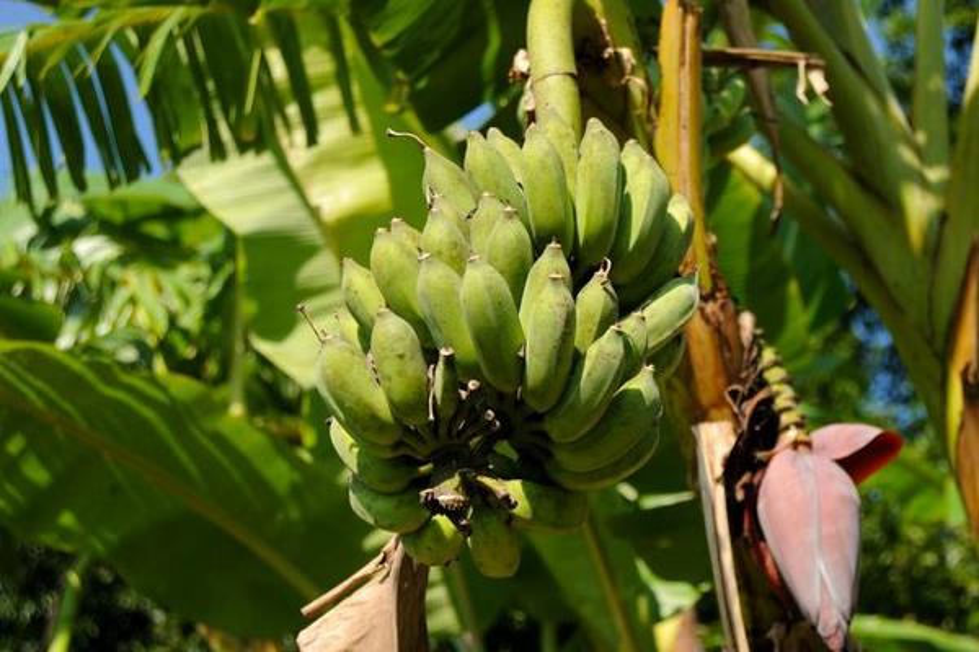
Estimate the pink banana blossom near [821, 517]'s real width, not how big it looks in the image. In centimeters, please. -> 8.9cm.
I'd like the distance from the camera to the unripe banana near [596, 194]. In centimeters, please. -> 175.8cm.
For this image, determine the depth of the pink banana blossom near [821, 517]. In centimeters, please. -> 191.2cm.
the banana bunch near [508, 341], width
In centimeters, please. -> 27.1cm.
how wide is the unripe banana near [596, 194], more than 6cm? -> No.
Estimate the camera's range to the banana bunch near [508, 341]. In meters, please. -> 1.637m.
